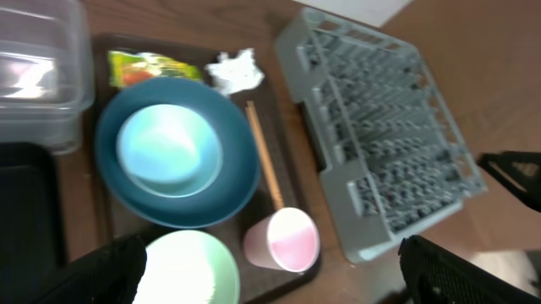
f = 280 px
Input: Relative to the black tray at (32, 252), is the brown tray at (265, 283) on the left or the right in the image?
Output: right
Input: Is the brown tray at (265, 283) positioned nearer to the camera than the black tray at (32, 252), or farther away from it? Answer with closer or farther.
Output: farther
